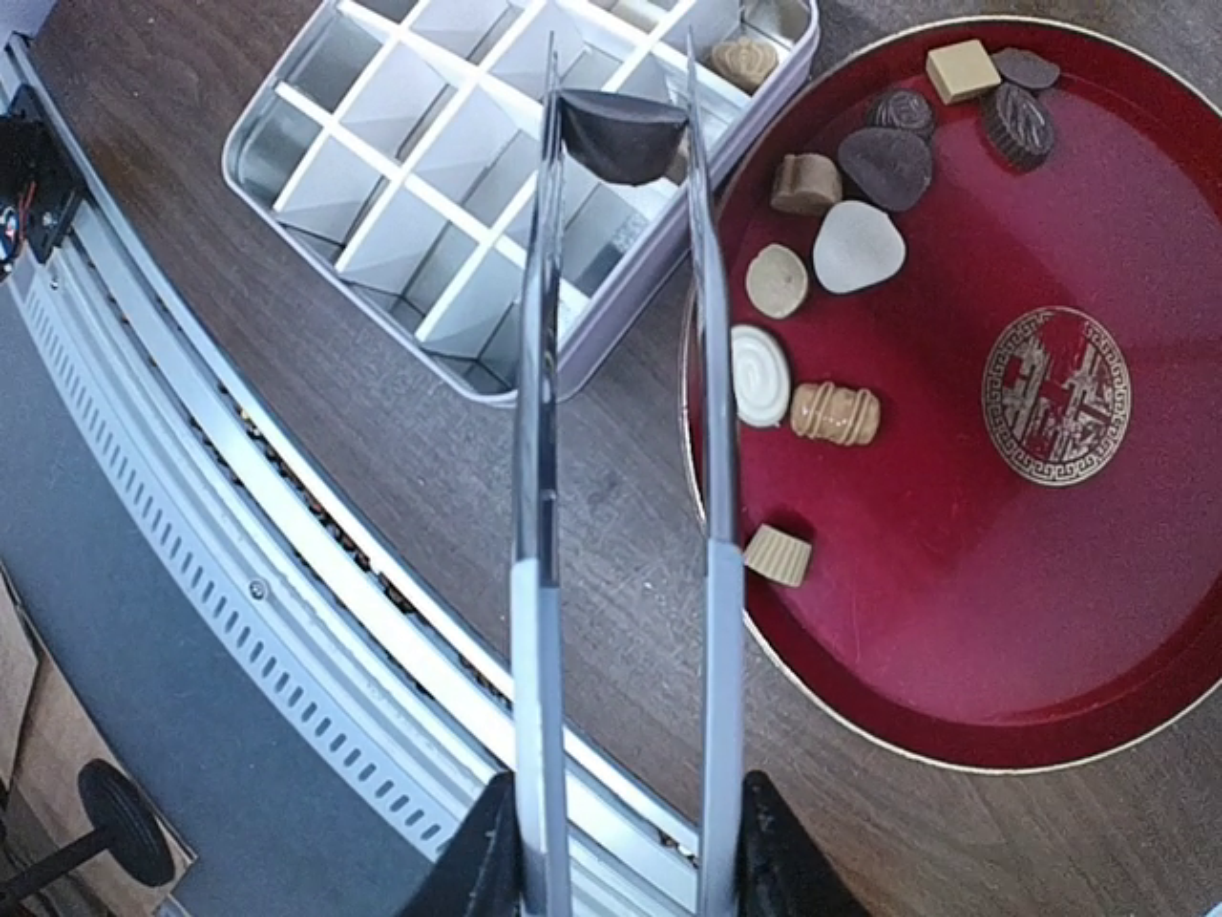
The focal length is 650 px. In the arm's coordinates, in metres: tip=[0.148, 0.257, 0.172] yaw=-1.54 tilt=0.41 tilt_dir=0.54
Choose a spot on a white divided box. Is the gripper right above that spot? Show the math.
White divided box: at (346, 151)
Going straight down, the gripper lands at: (630, 800)
Offset right in the picture ≈ -0.139 m
Offset up in the picture ≈ 0.171 m
Picture right, in the arm's axes = (cos(yaw), sin(yaw)) = (cos(-1.54), sin(-1.54)) = (0.031, -1.000)
Picture up, in the arm's axes = (-sin(yaw), cos(yaw)) = (1.000, 0.031)
Move = offset right × picture right + offset up × picture up = -0.139 × (0.031, -1.000) + 0.171 × (1.000, 0.031) = (0.167, 0.144) m
Goal = tip + move = (0.148, 0.257) + (0.167, 0.144) = (0.315, 0.401) m
Distance to move = √(0.167² + 0.144²) = 0.221 m
Lined up (within 0.02 m)? 0.221 ≥ 0.02, so no
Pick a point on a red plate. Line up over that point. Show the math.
Red plate: at (995, 619)
Going straight down, the gripper lands at: (630, 800)
Offset right in the picture ≈ 0.118 m
Offset up in the picture ≈ -0.023 m, ignoring height (the point only appears above the landing spot because of the viewpoint)
Picture right, in the arm's axes = (cos(yaw), sin(yaw)) = (cos(-1.54), sin(-1.54)) = (0.031, -1.000)
Picture up, in the arm's axes = (-sin(yaw), cos(yaw)) = (1.000, 0.031)
Move = offset right × picture right + offset up × picture up = 0.118 × (0.031, -1.000) + (-0.023) × (1.000, 0.031) = (-0.019, -0.119) m
Goal = tip + move = (0.148, 0.257) + (-0.019, -0.119) = (0.129, 0.138) m
Distance to move = √((-0.019)² + (-0.119)²) = 0.121 m
Lined up before the move (within 0.02 m)? 0.121 ≥ 0.02, so no
